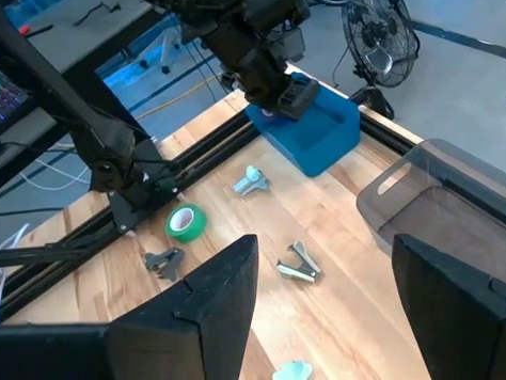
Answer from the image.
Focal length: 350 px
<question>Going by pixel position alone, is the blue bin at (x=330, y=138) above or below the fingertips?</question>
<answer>In the photo, the blue bin at (x=330, y=138) is above the fingertips.</answer>
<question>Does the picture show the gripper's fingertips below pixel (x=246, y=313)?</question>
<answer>No.</answer>
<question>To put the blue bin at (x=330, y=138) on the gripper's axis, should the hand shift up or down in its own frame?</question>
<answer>For pointing at the blue bin at (x=330, y=138), the required vertical shift in gripper coordinates is down.</answer>
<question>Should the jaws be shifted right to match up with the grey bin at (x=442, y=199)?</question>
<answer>Yes.</answer>
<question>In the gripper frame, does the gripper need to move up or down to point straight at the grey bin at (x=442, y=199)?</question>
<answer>In gripper coordinates, the vertical direction toward the grey bin at (x=442, y=199) is down.</answer>
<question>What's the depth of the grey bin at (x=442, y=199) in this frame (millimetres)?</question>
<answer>The camera is 462 millimeters from the grey bin at (x=442, y=199).</answer>
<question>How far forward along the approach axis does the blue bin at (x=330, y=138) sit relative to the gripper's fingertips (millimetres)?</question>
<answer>Around 419 millimeters to go.</answer>
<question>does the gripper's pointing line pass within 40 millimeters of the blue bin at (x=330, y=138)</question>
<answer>No.</answer>
